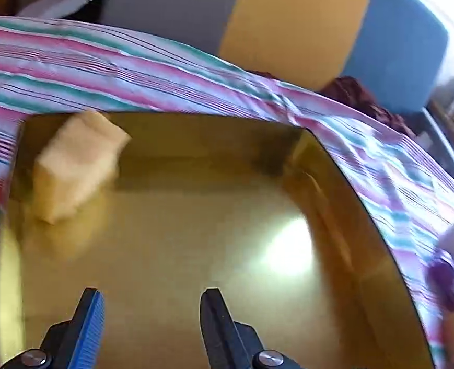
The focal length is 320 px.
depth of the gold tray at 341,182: 293 mm.
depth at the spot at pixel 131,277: 204 mm.
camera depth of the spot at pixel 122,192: 247 mm.
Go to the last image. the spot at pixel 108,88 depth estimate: 343 mm.
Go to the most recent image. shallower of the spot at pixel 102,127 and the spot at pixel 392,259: The spot at pixel 102,127.
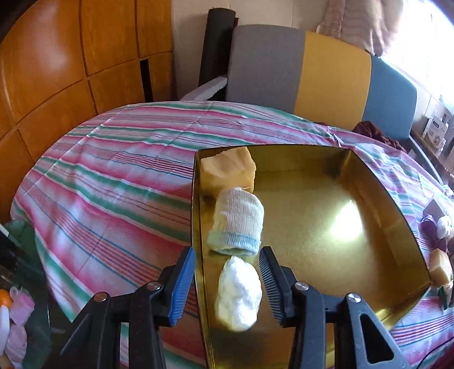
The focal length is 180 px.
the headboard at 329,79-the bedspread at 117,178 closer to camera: The bedspread.
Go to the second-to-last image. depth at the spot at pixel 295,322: 228 mm.
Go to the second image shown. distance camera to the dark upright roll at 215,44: 830 mm.
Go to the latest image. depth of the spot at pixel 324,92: 753 mm.
